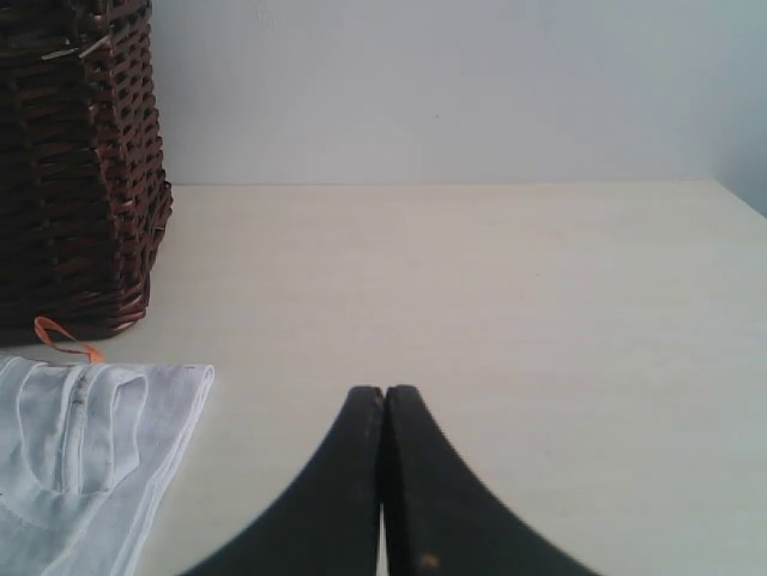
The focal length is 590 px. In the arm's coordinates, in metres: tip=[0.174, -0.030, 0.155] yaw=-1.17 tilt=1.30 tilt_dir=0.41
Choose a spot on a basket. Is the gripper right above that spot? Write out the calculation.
Basket: pixel (72, 168)
Where the gripper would land: below the image
Offset right in the image: about -0.191 m
Offset up in the image: about 0.258 m
Image right, in the arm's axes = (cos(yaw), sin(yaw)) = (cos(-1.17), sin(-1.17)) = (0.390, -0.921)
Image up, in the arm's axes = (-sin(yaw), cos(yaw)) = (0.921, 0.390)
Move = offset right * image right + offset up * image up = -0.191 * (0.390, -0.921) + 0.258 * (0.921, 0.390) = (0.163, 0.277) m
Goal = tip + move = (0.174, -0.030) + (0.163, 0.277) = (0.337, 0.247) m
Length of the move = sqrt(0.163^2 + 0.277^2) = 0.321 m
Lined up (within 0.02 m)? 0.321 >= 0.02, so no
